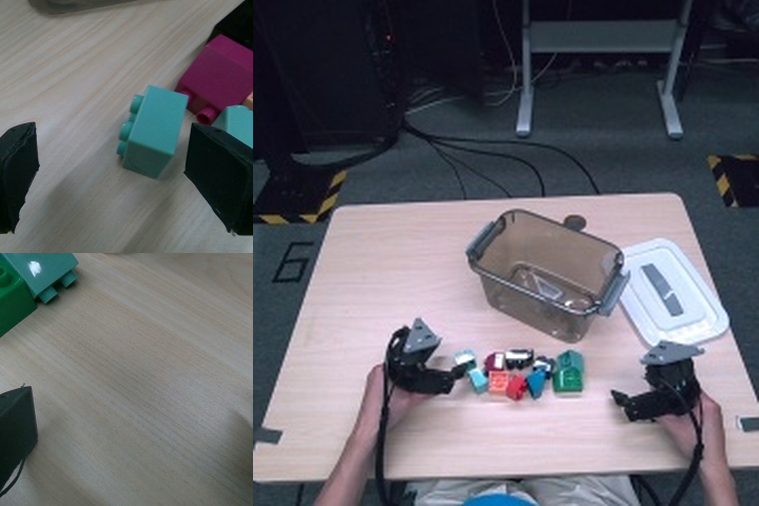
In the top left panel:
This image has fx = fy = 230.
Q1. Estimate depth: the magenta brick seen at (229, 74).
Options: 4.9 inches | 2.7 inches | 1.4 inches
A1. 4.9 inches

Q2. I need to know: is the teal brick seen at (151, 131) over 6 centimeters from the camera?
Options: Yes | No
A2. Yes

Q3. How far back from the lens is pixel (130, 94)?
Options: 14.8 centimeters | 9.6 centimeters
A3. 14.8 centimeters

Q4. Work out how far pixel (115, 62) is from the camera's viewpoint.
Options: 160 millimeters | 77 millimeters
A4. 160 millimeters

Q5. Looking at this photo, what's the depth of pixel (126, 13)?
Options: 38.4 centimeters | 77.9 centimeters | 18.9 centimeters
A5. 18.9 centimeters

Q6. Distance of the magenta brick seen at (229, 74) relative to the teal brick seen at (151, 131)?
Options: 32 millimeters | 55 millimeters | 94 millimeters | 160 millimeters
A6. 55 millimeters

